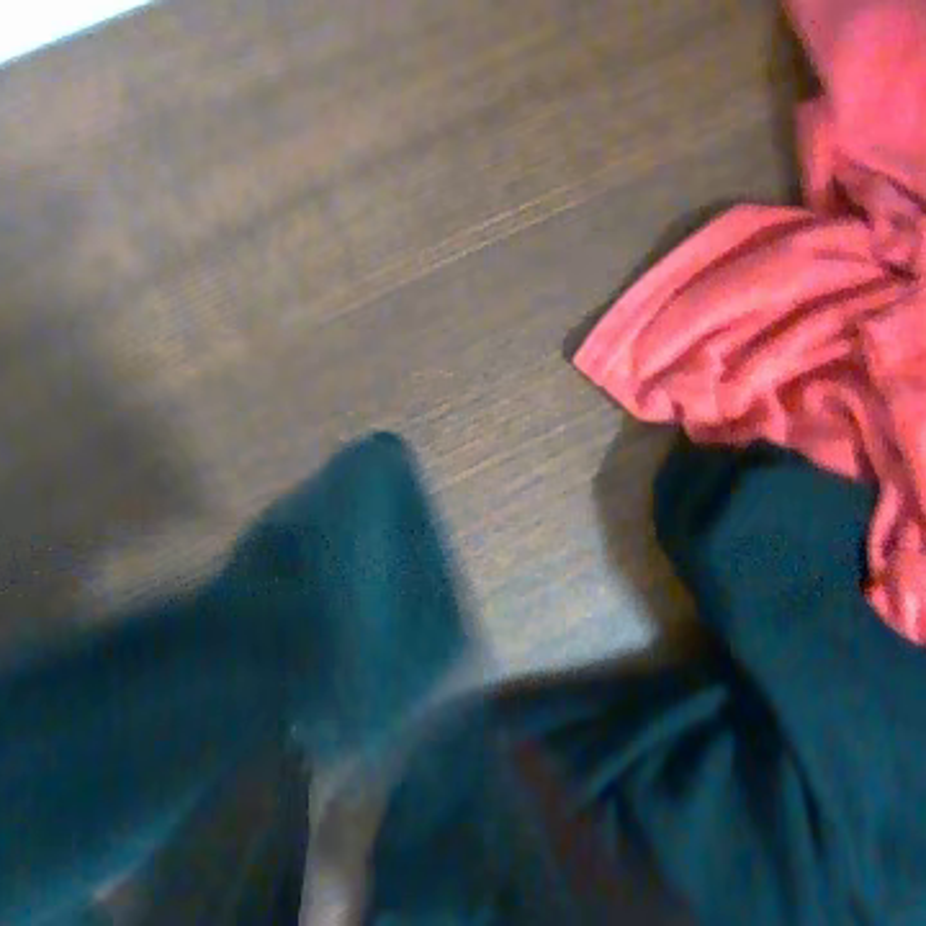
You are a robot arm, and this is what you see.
If this photo were placed immediately to the left of another photo, would the dark cloth at [803, 772] be closer to the join than to this photo's outer edge?

yes

Is the left half of the image free of the part of the dark cloth at [803, 772]?

yes

